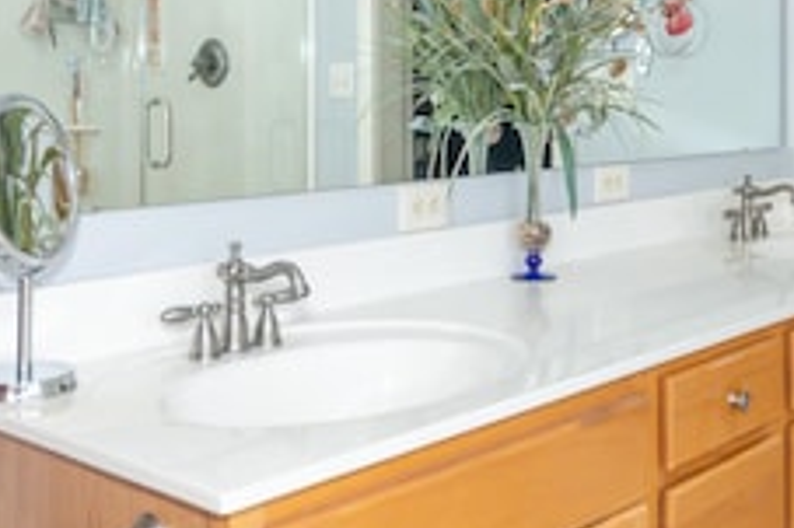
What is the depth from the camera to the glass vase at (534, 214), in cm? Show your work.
Edges: (536, 128), (533, 282)
True size across the view ≈ 27.0 cm
Size in the image = √((536 - 533)² + (282 - 128)²) = 154 px
Focal length ≈ 1180 px
Depth = focal length · true size / size in the image = 1180 · 27.0 / 154 = 206.9 cm
